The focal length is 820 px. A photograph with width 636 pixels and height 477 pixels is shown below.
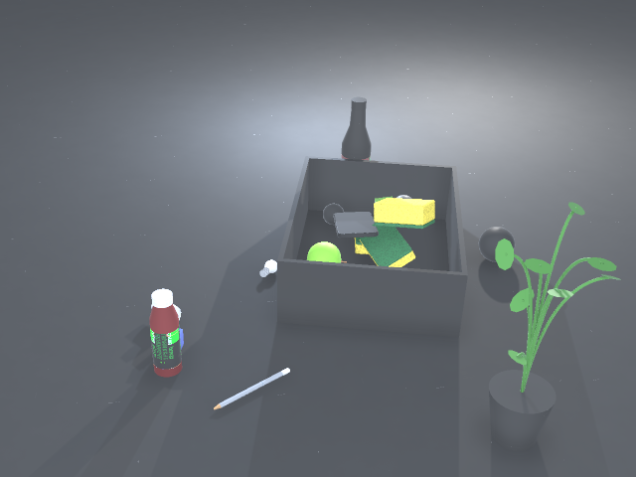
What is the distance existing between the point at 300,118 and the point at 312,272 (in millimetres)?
900

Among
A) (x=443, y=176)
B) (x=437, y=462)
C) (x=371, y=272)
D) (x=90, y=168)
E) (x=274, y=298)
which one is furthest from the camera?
(x=90, y=168)

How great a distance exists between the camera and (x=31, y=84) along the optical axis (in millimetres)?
2287

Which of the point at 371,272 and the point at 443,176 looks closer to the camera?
the point at 371,272

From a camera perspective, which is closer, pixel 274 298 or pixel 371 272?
pixel 371 272

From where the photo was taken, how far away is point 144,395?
120.0cm

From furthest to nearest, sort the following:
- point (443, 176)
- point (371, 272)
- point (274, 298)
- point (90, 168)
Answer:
point (90, 168) > point (443, 176) > point (274, 298) > point (371, 272)

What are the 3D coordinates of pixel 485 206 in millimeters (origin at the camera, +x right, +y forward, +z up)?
(354, 1737, 68)

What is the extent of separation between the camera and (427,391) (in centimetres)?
122.4

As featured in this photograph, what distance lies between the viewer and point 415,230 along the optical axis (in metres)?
1.64

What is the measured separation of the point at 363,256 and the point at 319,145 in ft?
1.70

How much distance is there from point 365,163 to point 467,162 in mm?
391

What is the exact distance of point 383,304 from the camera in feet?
4.34

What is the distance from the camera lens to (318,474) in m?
1.08

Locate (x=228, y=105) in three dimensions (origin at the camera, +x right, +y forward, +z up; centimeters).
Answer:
(-24.0, 219.1, 35.4)

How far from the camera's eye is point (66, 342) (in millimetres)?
1301

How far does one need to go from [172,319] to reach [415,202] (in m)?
0.49

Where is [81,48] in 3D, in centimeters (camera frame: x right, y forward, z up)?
(-74.1, 257.9, 59.8)

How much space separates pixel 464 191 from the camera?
5.889 feet

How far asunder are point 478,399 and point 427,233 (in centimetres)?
48.5

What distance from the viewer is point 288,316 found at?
1.35 metres

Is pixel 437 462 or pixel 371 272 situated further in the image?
pixel 371 272

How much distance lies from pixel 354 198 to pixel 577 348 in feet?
1.82
